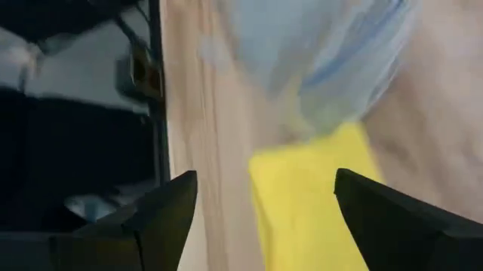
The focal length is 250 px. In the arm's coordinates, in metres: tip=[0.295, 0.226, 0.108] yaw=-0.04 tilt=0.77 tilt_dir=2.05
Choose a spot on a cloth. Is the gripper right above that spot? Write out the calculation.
Cloth: pixel (309, 196)
Going straight down, the gripper lands at: (311, 192)
Offset right in the image ≈ -0.002 m
Offset up in the image ≈ -0.004 m
Image right, in the arm's axes = (cos(yaw), sin(yaw)) = (cos(-0.04), sin(-0.04)) = (0.999, -0.040)
Image up, in the arm's axes = (-sin(yaw), cos(yaw)) = (0.040, 0.999)
Move = offset right × image right + offset up × image up = -0.002 × (0.999, -0.040) + (-0.004) × (0.040, 0.999) = (-0.002, -0.004) m
Goal = tip + move = (0.295, 0.226) + (-0.002, -0.004) = (0.293, 0.222) m
Length of the move = √((-0.002)² + (-0.004)²) = 0.004 m
Lined up (within 0.02 m)? 0.004 < 0.02, so yes
